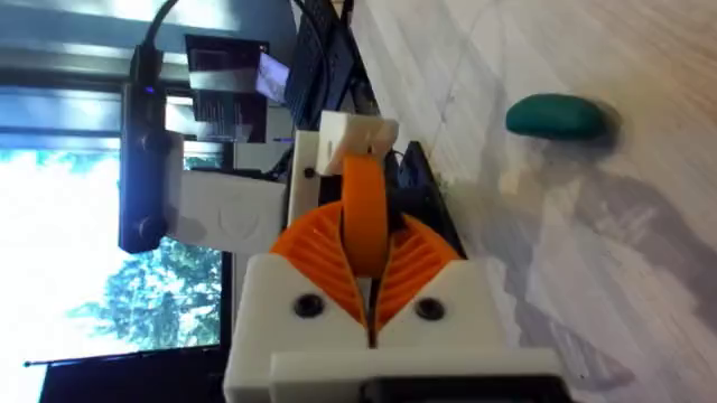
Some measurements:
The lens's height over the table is 233mm.
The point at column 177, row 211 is 270mm above the table.
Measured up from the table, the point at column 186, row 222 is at 264mm.
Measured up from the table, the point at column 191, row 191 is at 260mm.
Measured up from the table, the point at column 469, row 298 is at 171mm.
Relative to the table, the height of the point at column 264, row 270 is 223mm.
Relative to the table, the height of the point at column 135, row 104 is 296mm.
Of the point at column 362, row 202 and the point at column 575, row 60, the point at column 362, row 202 is higher.
